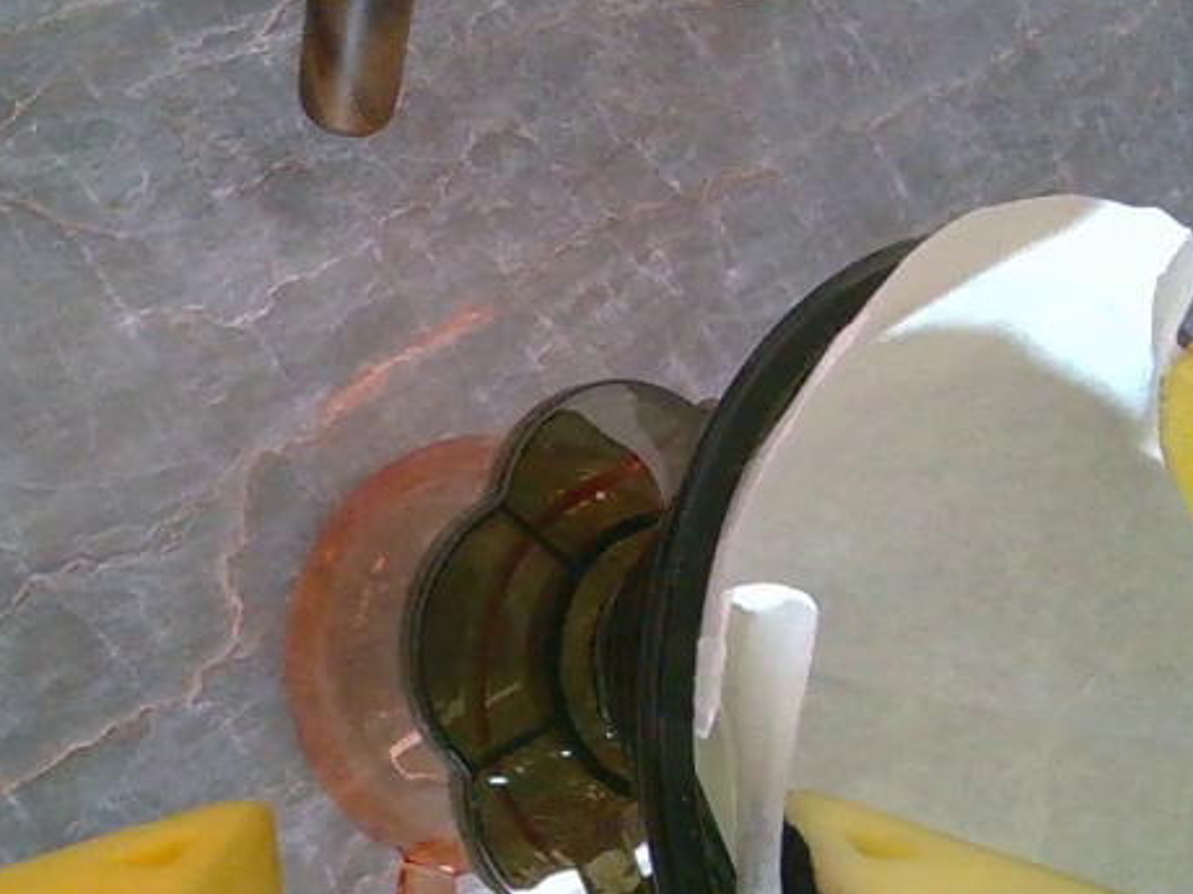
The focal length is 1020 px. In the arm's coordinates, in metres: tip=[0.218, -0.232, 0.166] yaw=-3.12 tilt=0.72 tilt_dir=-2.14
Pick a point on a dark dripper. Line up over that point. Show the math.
Dark dripper: pixel (551, 703)
Where the gripper would land: (224, 708)
Error right in the picture ≈ 0.036 m
Error up in the picture ≈ 0.007 m
Picture right, in the arm's axes = (cos(yaw), sin(yaw)) = (cos(-3.12), sin(-3.12)) = (-1.000, -0.022)
Picture up, in the arm's axes = (-sin(yaw), cos(yaw)) = (0.022, -1.000)
Move = error right * picture right + error up * picture up = 0.036 * (-1.000, -0.022) + 0.007 * (0.022, -1.000) = (-0.036, -0.008) m
Goal = tip + move = (0.218, -0.232) + (-0.036, -0.008) = (0.182, -0.240) m
Length of the move = sqrt((-0.036)^2 + (-0.008)^2) = 0.037 m
Lined up before the move (within 0.02 m)? 0.037 >= 0.02, so no
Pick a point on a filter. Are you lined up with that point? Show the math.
Filter: pixel (955, 519)
Where the gripper would land: (224, 708)
Error right in the picture ≈ 0.071 m
Error up in the picture ≈ 0.033 m
Picture right, in the arm's axes = (cos(yaw), sin(yaw)) = (cos(-3.12), sin(-3.12)) = (-1.000, -0.022)
Picture up, in the arm's axes = (-sin(yaw), cos(yaw)) = (0.022, -1.000)
Move = error right * picture right + error up * picture up = 0.071 * (-1.000, -0.022) + 0.033 * (0.022, -1.000) = (-0.070, -0.035) m
Goal = tip + move = (0.218, -0.232) + (-0.070, -0.035) = (0.148, -0.267) m
Length of the move = sqrt((-0.070)^2 + (-0.035)^2) = 0.078 m
Lined up (within 0.02 m)? 0.078 >= 0.02, so no
